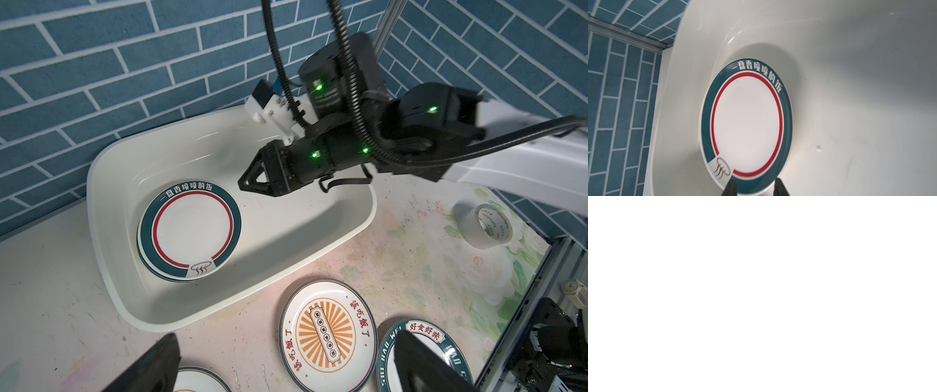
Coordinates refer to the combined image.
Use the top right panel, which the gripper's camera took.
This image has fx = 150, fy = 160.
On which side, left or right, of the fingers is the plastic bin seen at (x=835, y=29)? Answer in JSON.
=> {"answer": "right"}
